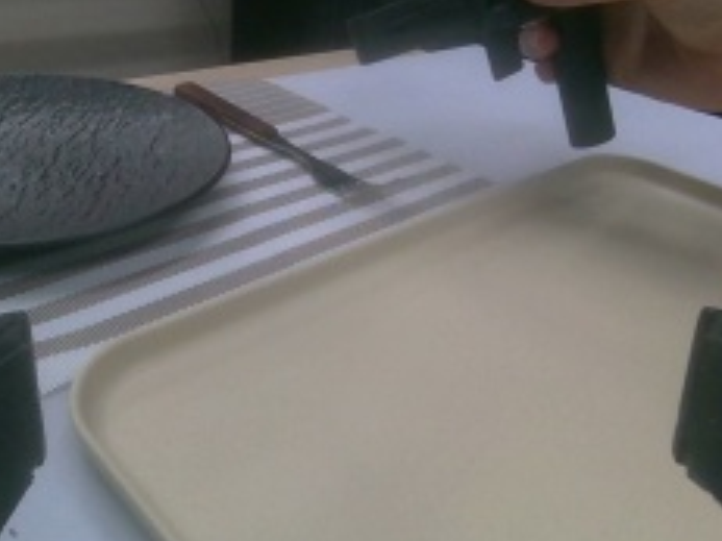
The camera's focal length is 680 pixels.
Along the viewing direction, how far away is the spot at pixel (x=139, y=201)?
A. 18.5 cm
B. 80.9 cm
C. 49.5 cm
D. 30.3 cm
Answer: D
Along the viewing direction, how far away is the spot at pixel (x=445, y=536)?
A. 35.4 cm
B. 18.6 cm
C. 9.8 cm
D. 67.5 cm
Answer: B
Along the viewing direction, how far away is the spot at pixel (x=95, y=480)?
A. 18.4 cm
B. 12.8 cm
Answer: A
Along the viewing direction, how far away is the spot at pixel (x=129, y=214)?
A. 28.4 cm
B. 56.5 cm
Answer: A
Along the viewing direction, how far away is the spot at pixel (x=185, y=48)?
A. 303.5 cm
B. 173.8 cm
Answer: B
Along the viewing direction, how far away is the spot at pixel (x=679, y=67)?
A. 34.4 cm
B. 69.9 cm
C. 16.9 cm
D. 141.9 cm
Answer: A
